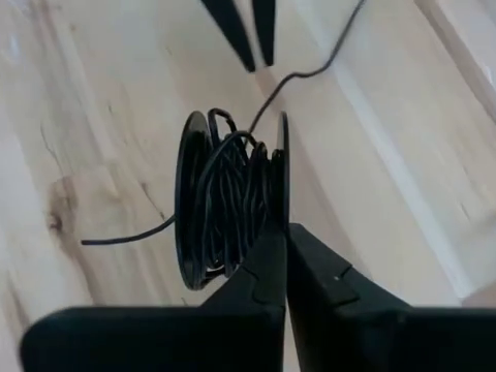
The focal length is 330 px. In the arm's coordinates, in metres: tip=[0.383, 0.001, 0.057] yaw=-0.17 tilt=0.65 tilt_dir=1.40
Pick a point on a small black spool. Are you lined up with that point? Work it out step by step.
Small black spool: at (229, 202)
Going straight down, the gripper lands at: (274, 254)
Gap right in the image ≈ -0.019 m
Gap up in the image ≈ 0.015 m
Image right, in the arm's axes = (cos(yaw), sin(yaw)) = (cos(-0.17), sin(-0.17)) = (0.986, -0.169)
Image up, in the arm's axes = (-sin(yaw), cos(yaw)) = (0.169, 0.986)
Move = gap right × image right + gap up × image up = -0.019 × (0.986, -0.169) + 0.015 × (0.169, 0.986) = (-0.016, 0.018) m
Goal = tip + move = (0.383, 0.001) + (-0.016, 0.018) = (0.367, 0.019) m
Length of the move = √((-0.016)² + 0.018²) = 0.024 m
Lined up (within 0.02 m)? 0.024 ≥ 0.02, so no
